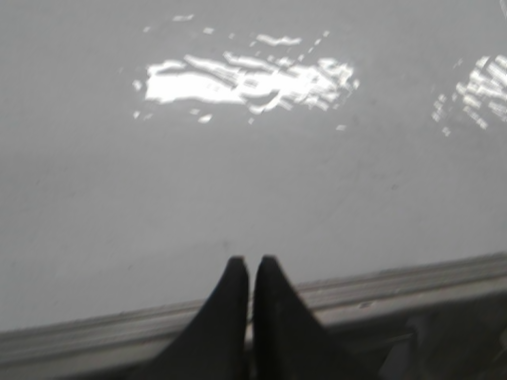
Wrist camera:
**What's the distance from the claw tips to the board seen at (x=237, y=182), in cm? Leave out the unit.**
7.7

